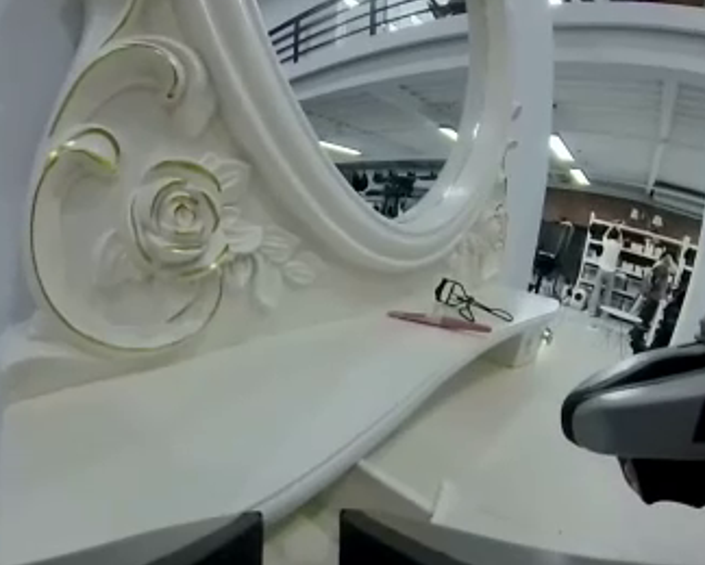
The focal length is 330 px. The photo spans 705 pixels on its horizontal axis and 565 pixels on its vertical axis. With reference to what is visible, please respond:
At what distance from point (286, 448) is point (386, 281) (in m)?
0.245

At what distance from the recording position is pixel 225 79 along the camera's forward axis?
7.11 inches

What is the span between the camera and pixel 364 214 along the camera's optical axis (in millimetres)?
294

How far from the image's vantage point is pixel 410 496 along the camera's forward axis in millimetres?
136

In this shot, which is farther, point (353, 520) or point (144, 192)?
point (144, 192)

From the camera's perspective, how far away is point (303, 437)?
0.142 meters

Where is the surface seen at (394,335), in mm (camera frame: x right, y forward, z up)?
(39, 299, -48)

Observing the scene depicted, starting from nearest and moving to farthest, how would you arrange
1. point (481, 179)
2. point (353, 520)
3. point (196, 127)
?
1. point (353, 520)
2. point (196, 127)
3. point (481, 179)

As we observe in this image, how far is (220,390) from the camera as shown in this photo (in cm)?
17.5

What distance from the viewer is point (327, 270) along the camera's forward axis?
292 millimetres

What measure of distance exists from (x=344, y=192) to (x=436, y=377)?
0.525 ft

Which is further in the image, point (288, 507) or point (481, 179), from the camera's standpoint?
point (481, 179)

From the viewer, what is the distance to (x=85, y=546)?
6.7 cm

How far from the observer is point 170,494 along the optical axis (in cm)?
9.6

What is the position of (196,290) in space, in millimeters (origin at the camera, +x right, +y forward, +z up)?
(-98, 194, -2)

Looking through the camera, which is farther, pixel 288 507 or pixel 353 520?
pixel 288 507

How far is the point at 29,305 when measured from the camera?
0.418 feet

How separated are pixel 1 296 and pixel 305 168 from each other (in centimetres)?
20.6

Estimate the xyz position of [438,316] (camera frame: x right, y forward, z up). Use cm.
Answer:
(9.8, 37.5, -3.7)

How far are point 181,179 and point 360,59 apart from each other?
14.064 feet

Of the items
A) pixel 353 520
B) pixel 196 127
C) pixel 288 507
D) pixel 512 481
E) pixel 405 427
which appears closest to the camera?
pixel 353 520

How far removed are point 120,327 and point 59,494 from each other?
103mm

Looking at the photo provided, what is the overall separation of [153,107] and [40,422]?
0.602ft
